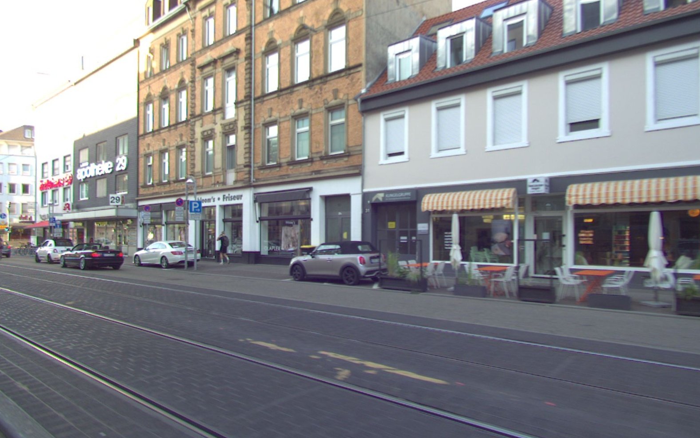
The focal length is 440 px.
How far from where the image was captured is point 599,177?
46.1 ft

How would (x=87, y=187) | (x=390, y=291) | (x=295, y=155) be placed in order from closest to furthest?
1. (x=390, y=291)
2. (x=295, y=155)
3. (x=87, y=187)

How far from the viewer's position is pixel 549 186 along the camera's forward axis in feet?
48.8

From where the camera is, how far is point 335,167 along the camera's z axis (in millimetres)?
20632

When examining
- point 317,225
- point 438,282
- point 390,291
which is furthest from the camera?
point 317,225

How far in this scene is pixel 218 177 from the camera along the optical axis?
26.0 metres

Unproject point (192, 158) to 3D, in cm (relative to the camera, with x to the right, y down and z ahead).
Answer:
(-1005, -375, 2761)

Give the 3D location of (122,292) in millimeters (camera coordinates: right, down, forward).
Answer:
(-5925, 1863, 11093)

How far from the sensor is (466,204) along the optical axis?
16.0 m

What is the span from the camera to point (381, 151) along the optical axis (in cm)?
1909

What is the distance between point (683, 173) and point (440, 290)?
7.27 m

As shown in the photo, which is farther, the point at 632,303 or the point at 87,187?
the point at 87,187

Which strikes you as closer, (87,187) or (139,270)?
(139,270)

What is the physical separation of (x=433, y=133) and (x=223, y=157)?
1346 cm

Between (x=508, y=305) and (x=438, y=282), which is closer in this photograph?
(x=508, y=305)

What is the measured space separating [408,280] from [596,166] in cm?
678

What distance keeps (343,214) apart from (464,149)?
6408 millimetres

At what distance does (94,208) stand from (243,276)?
2674cm

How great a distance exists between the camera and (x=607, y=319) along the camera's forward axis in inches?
341

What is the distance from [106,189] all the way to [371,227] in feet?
89.5

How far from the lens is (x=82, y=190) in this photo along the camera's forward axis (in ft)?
130

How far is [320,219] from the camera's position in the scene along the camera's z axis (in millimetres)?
21177

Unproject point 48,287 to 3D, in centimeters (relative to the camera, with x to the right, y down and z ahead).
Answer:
(-880, 192, 1232)
